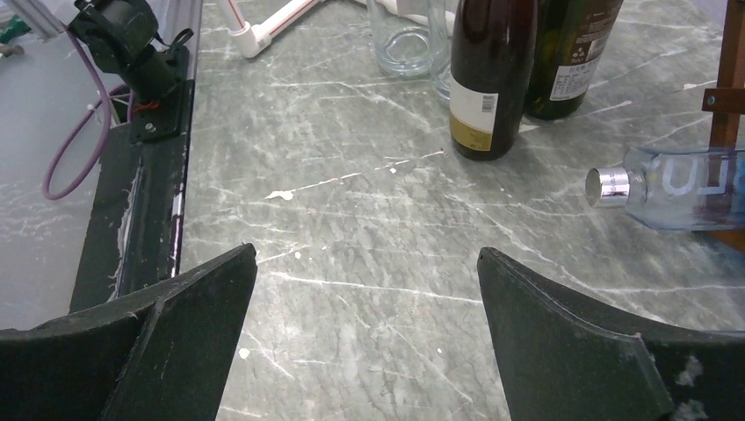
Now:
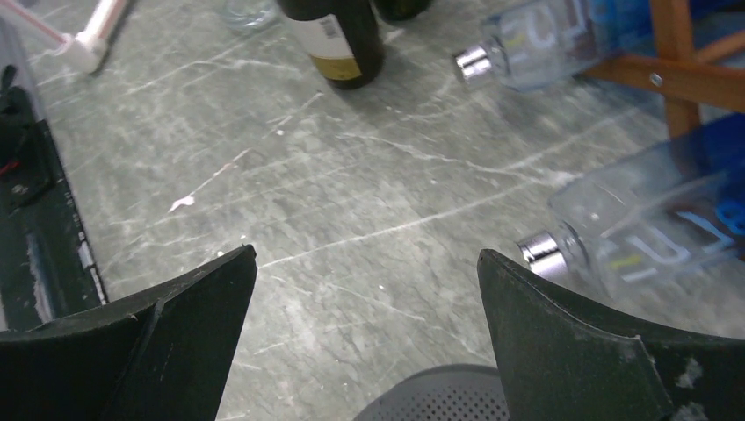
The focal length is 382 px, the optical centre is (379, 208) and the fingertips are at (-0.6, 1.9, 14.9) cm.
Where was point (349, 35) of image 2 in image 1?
[498, 115]
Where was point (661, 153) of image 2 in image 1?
out of view
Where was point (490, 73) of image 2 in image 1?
[626, 198]
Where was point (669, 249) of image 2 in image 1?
out of view
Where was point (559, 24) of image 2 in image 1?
[698, 179]
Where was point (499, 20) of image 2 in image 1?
[656, 156]
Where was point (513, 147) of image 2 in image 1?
[612, 272]
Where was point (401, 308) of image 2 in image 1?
[452, 379]
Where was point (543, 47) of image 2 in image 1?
[671, 193]
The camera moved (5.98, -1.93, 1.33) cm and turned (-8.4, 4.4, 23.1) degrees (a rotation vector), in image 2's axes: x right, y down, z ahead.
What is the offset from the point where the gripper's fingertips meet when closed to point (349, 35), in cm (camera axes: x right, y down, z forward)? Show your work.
Match in image 1: (498, 115)
Lens distortion: small
Corrected for the turn = (498, 115) rotated by (8.4, -4.4, -23.1) degrees = (414, 21)
Disparity in x = 414 - 349 = 65 px
Pixels from centre = 414 - 379 = 35 px
Depth = (focal length * move right - pixels from centre * move ahead) / disparity = (382 * 5.98 - 35 * 1.33) / 65 = (2284.36 - 46.55) / 65 = 2237.81 / 65 = 34.4 cm
Right of the camera: about -2.7 cm
Down from the camera: about -15.7 cm
Offset = (right, down, depth) - fingertips = (-2.7, -15.7, 34.4) - (-0.6, 1.9, 14.9) = (-2.1, -17.6, 19.5) cm
Between the fingers? no
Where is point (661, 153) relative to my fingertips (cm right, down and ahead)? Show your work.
Match in image 1: out of view, so can't triangulate
Depth by eye: about 23.8 cm
Right of the camera: about 17.8 cm
Down from the camera: about -3.5 cm
Offset = (right, down, depth) - fingertips = (17.8, -3.5, 23.8) - (-0.6, 1.9, 14.9) = (18.4, -5.4, 8.9) cm
Between the fingers? no
